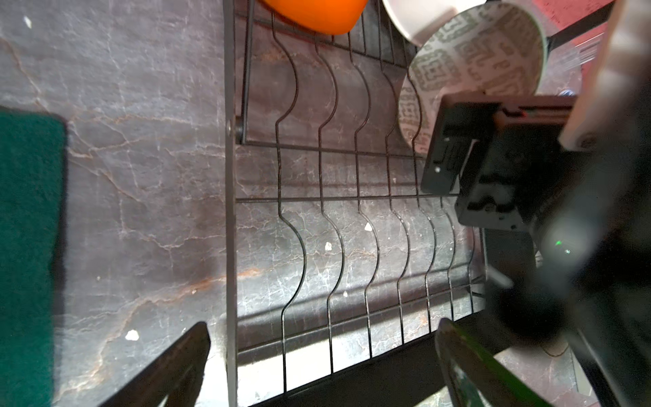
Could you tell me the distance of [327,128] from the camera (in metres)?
0.213

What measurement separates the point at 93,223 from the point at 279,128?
0.445ft

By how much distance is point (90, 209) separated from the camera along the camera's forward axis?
0.137m

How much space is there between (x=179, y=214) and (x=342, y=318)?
0.152 meters

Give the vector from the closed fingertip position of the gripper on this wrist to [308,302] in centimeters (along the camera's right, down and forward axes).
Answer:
(-1.1, 2.7, 9.7)

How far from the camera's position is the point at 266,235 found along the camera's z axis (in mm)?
181

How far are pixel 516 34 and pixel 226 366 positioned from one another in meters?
0.316

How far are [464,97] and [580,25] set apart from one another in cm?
17.0

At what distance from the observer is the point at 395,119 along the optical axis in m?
0.251

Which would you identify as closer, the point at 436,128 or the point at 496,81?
the point at 436,128

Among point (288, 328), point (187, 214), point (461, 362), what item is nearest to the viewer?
point (461, 362)

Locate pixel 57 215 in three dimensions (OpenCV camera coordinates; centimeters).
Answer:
(-14.8, 0.7, 12.7)

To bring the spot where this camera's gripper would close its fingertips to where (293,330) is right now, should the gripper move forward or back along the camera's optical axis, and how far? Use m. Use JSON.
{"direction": "forward", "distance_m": 0.089}

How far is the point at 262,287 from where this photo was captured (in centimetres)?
17.6

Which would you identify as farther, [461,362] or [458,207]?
[458,207]

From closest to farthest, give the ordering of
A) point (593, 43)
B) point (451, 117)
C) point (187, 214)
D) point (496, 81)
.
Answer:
1. point (451, 117)
2. point (187, 214)
3. point (496, 81)
4. point (593, 43)

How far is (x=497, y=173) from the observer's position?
0.118 meters

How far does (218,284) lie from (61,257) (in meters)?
0.085

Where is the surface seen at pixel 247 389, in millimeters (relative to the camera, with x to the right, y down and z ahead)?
(-54, 126, 165)

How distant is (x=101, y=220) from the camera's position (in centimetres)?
13.9

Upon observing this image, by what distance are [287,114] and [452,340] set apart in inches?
7.12

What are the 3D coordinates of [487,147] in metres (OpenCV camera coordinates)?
(0.081, -0.025, 0.113)

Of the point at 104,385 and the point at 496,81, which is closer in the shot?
the point at 104,385

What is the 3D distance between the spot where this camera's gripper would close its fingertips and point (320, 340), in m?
0.114

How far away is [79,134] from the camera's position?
5.43 inches

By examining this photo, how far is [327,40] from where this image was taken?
22.2 cm

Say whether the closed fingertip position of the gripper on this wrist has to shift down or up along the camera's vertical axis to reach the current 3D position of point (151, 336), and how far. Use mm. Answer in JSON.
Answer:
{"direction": "down", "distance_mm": 29}
